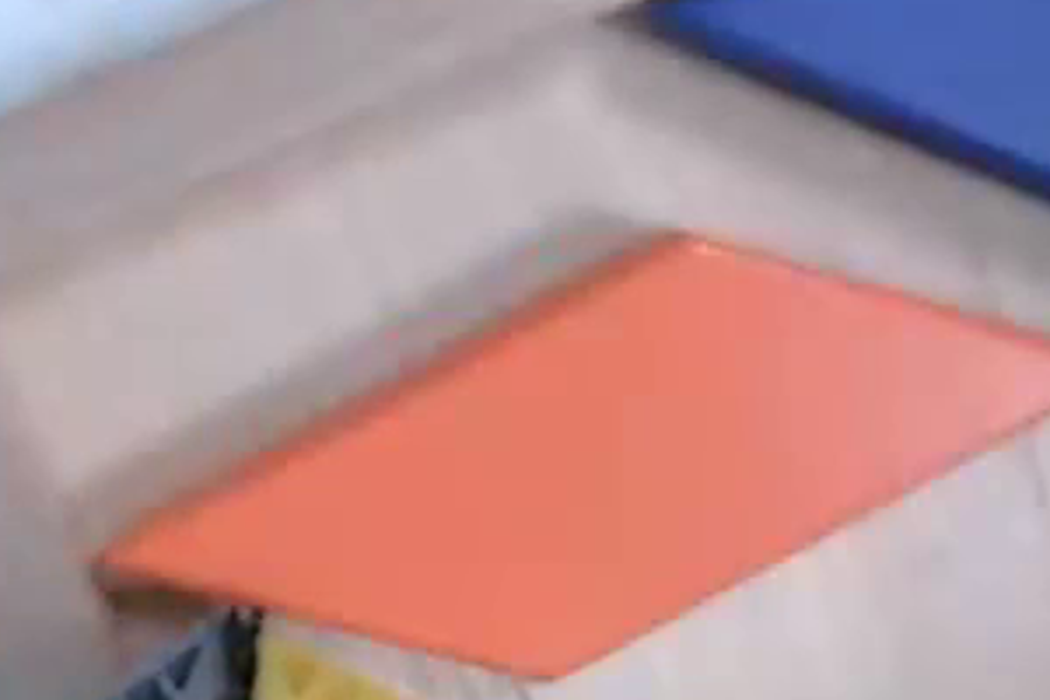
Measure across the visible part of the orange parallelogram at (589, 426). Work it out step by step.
True size: about 2.6 cm
Edges: (524, 305), (687, 610)
Size in the image = sqrt((687 - 524)^2 + (610 - 305)^2) = 346 px
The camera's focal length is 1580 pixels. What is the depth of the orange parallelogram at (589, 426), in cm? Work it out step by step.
Depth = focal length * true size / size in the image = 1580 * 2.6 / 346 = 11.9 cm
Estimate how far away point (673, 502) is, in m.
0.12
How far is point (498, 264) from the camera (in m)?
0.12
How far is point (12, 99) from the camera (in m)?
0.12
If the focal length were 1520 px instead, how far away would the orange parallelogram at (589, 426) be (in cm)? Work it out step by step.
Depth = focal length * true size / size in the image = 1520 * 2.6 / 346 = 11.4 cm
